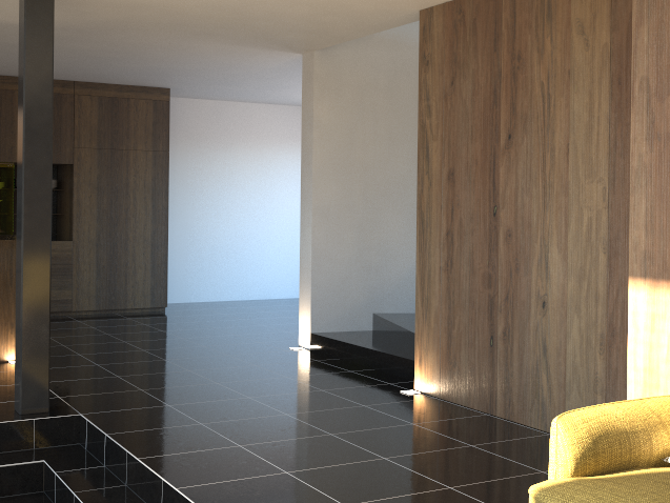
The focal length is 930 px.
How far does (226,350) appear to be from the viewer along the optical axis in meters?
8.34

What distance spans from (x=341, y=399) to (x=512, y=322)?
1.33 meters

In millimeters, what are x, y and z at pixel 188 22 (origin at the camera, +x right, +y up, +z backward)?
(-1122, 1756, -7091)

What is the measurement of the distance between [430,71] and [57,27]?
3.08m

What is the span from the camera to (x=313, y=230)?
8.42 metres

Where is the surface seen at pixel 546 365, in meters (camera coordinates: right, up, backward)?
(1.23, -0.66, -5.47)

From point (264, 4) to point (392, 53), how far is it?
7.85 feet

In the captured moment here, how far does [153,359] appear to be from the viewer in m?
7.85

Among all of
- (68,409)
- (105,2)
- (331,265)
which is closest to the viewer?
(68,409)

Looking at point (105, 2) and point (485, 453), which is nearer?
point (485, 453)

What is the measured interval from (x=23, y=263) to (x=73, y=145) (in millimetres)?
5210

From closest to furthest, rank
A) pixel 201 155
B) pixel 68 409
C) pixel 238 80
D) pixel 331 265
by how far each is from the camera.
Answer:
pixel 68 409 < pixel 331 265 < pixel 238 80 < pixel 201 155

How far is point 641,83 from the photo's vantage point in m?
3.76

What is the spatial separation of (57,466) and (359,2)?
352 centimetres

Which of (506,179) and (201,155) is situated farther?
(201,155)

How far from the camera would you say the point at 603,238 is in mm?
5056

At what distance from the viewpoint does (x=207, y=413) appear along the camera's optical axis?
19.3 feet

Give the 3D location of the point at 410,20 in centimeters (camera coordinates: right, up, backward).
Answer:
(57, 172, -689)

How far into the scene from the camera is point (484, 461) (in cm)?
484

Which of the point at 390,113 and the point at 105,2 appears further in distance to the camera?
the point at 390,113

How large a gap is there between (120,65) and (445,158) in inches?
175

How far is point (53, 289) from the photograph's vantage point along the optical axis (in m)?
10.6

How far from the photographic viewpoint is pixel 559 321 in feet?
17.6
